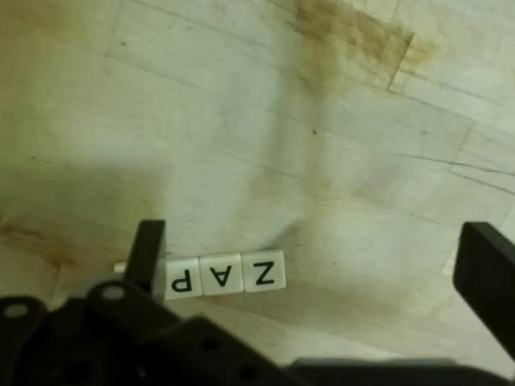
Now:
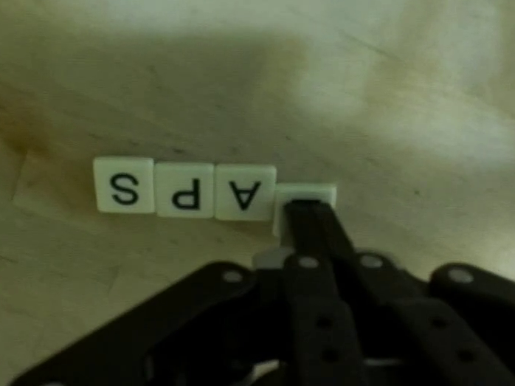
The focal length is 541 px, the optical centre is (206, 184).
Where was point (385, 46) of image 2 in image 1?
[295, 173]
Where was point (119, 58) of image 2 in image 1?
[123, 197]
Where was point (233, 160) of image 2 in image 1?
[206, 255]
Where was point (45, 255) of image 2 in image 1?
hidden
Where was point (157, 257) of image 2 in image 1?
hidden
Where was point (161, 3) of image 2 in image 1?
[147, 161]
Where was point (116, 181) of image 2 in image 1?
hidden
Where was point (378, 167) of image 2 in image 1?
[305, 249]
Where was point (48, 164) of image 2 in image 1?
[77, 272]
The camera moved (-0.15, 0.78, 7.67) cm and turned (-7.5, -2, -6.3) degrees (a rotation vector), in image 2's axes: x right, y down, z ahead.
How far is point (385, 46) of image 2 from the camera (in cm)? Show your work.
In image 1: (295, 173)
Lens distortion: small
With the camera's turn undone = (295, 173) rotated by (7.5, 2, 6.3) degrees = (320, 113)
Disparity in y = 113 − 46 = 67 px
Pixels from centre = 113 − 184 = -71 px
Depth = (focal length × move down − pixels from centre × move ahead) ÷ disparity = (541 × 0.78 − (-71) × 7.67) ÷ 67 = (421.98 − (-544.57)) ÷ 67 = 966.55 ÷ 67 = 14.4 cm
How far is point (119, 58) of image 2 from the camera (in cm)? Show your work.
In image 1: (123, 197)
Lens distortion: small
With the camera's turn undone = (123, 197) rotated by (7.5, 2, 6.3) degrees = (145, 118)
Disparity in y = 118 − 58 = 60 px
Pixels from centre = 118 − 184 = -66 px
Depth = (focal length × move down − pixels from centre × move ahead) ÷ disparity = (541 × 0.78 − (-66) × 7.67) ÷ 60 = (421.98 − (-506.22)) ÷ 60 = 928.2 ÷ 60 = 15.5 cm
